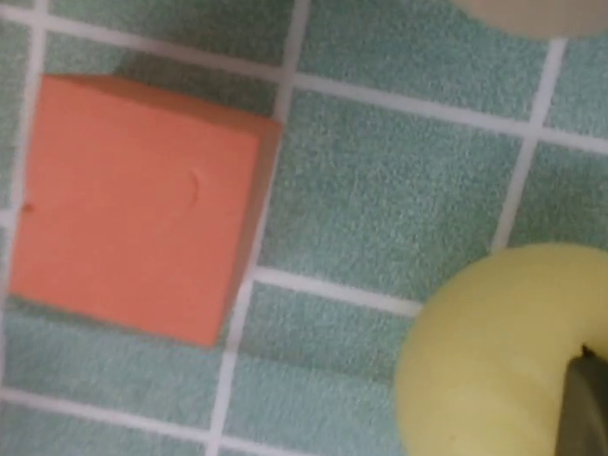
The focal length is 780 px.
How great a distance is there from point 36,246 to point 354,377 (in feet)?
0.236

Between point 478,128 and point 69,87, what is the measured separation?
0.251 ft

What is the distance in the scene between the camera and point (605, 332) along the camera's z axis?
115mm

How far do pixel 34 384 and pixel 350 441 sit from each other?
0.071 metres

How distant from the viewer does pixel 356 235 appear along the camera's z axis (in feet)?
0.522

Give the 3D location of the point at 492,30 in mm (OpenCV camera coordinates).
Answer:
(36, -37, 148)

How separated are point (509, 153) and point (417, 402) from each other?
54 mm

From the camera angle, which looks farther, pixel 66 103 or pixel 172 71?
pixel 172 71

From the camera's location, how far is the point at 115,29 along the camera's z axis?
6.03 inches

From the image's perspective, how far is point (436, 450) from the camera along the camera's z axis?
0.126 metres

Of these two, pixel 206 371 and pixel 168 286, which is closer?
pixel 168 286

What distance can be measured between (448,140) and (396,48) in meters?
0.021

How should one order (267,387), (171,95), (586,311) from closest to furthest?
1. (586,311)
2. (171,95)
3. (267,387)

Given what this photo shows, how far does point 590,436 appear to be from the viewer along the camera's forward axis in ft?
0.322

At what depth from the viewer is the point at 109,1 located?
15.2cm

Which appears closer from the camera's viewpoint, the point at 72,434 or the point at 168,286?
the point at 168,286

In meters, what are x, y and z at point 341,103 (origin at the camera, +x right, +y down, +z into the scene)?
(0.007, -0.025, 0.154)

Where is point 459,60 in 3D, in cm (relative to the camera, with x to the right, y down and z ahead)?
(3.0, -3.2, 15.0)

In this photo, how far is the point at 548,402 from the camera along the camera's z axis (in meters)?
0.115

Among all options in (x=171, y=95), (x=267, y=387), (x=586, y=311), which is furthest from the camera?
(x=267, y=387)

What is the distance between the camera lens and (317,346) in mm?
165

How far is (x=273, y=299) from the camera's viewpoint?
16.4cm

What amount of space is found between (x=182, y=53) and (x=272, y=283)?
0.050m
